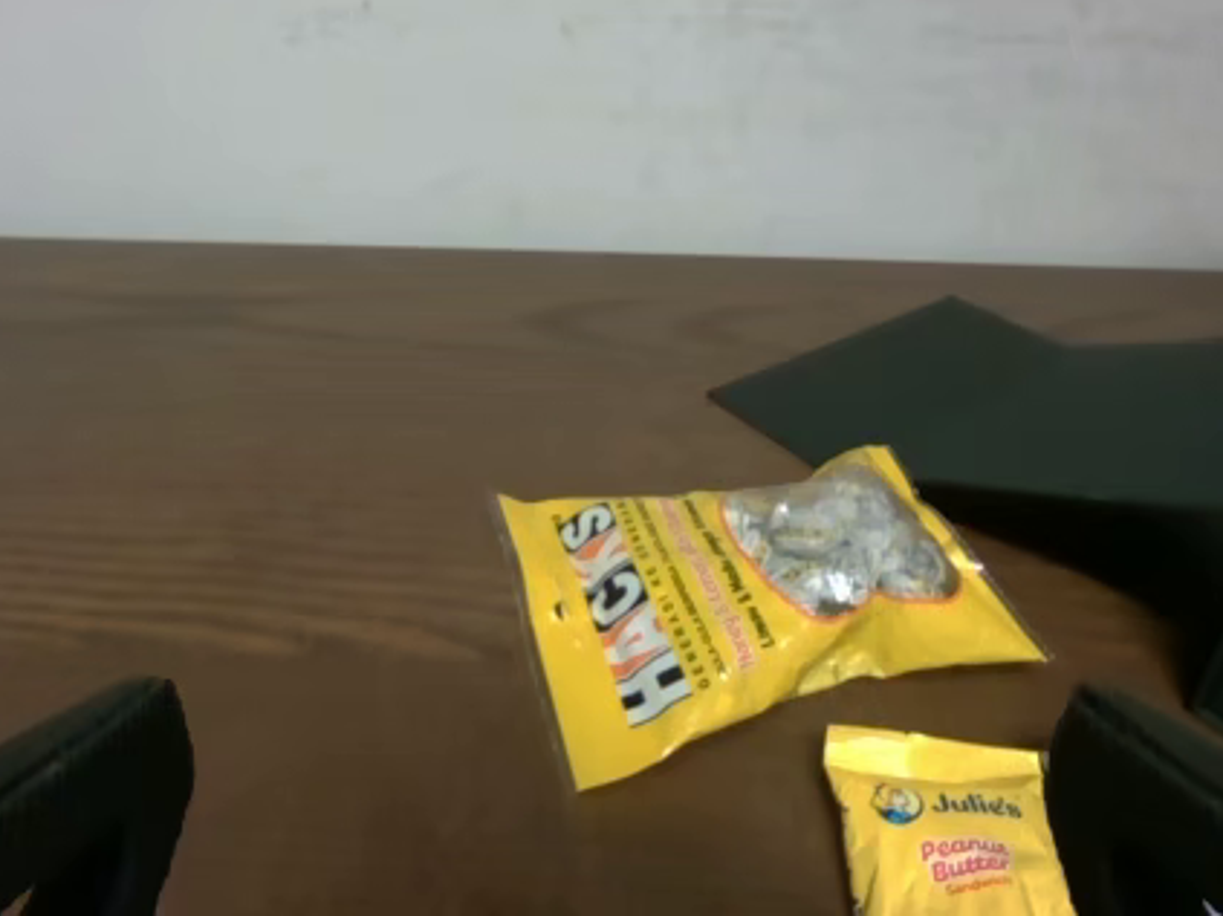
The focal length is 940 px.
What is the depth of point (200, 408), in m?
0.45
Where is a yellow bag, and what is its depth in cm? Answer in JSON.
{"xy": [715, 599], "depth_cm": 30.1}
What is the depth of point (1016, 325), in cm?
54.1
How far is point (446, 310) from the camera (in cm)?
54.4
